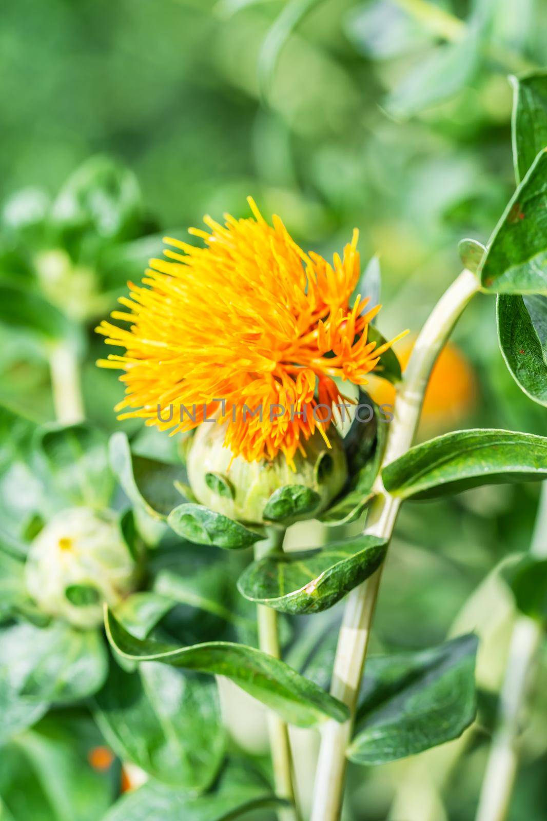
nearer to lens (the green leaf at (240, 671) / the pale green stem at (65, 384)): green leaf
camera range to the blurred orange flower at (440, 388) (centimetres): 30.4
the green sepal at (291, 503) camera range (centimetres): 17.2
the spiky floret at (242, 336) vs the surface at (420, 688) farther: surface at (420, 688)
